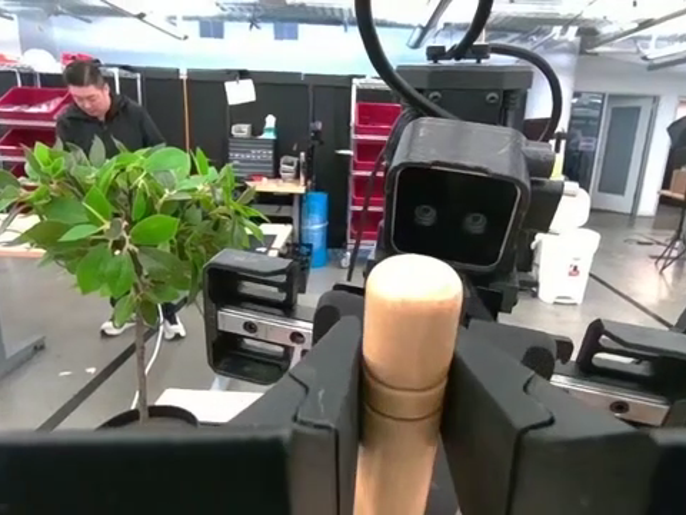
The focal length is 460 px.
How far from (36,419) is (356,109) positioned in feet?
11.805

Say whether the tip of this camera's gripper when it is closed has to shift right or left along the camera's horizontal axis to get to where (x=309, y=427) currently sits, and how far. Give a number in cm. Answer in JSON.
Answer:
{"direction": "left", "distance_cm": 1.7}

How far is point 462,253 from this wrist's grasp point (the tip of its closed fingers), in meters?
0.082

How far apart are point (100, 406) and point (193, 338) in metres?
0.738

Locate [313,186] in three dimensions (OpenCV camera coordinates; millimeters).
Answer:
(-289, -705, 4642)

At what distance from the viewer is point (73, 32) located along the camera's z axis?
16.318ft

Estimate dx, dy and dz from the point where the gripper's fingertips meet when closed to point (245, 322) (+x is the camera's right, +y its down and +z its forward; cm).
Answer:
(-5.2, 0.6, 7.8)

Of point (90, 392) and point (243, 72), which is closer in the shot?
point (90, 392)

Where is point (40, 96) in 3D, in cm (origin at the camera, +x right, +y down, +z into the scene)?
(-283.7, -151.0, 439.5)

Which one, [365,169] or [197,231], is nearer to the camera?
[197,231]

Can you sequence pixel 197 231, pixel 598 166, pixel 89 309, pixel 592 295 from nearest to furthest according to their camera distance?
pixel 197 231
pixel 89 309
pixel 592 295
pixel 598 166

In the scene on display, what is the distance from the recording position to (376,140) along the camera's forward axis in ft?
14.890

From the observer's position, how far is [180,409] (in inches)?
23.00

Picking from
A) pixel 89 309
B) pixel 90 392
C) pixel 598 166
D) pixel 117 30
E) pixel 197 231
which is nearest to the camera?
pixel 197 231

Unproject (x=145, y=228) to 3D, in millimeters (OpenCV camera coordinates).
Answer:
(-170, -25, 401)

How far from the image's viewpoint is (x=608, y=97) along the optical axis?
523.4 centimetres

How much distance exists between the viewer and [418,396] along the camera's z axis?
0.081m

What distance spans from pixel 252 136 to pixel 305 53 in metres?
1.118

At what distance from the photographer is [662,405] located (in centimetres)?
15.5

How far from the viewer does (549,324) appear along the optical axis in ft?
11.060

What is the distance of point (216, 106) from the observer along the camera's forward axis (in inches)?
184.61

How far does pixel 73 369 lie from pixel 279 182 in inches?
99.58

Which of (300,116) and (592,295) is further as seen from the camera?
(300,116)

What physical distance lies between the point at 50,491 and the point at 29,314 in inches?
149.69

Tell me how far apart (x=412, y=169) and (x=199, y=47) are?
5545mm

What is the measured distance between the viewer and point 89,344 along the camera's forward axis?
2801 mm

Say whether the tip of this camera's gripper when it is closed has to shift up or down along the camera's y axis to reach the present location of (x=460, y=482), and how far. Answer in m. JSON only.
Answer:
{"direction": "down", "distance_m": 0.020}
